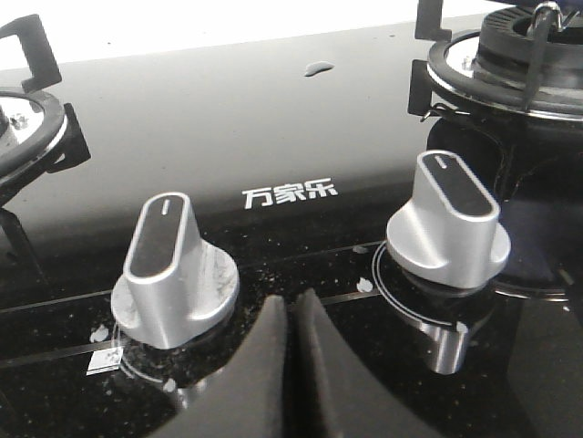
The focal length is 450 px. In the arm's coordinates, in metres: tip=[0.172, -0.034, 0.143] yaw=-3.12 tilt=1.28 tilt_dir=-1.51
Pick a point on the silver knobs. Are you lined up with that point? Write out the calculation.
Silver knobs: at (172, 268)
Spot straight below the gripper: (300, 407)
Error right in the picture ≈ -0.035 m
Error up in the picture ≈ 0.019 m
Picture right, in the arm's axes = (cos(yaw), sin(yaw)) = (cos(-3.12), sin(-3.12)) = (-1.000, -0.022)
Picture up, in the arm's axes = (-sin(yaw), cos(yaw)) = (0.022, -1.000)
Move = error right × picture right + error up × picture up = -0.035 × (-1.000, -0.022) + 0.019 × (0.022, -1.000) = (0.035, -0.018) m
Goal = tip + move = (0.172, -0.034) + (0.035, -0.018) = (0.207, -0.052) m
Length of the move = √(0.035² + (-0.018)²) = 0.039 m
Lined up (within 0.02 m)? 0.039 ≥ 0.02, so no
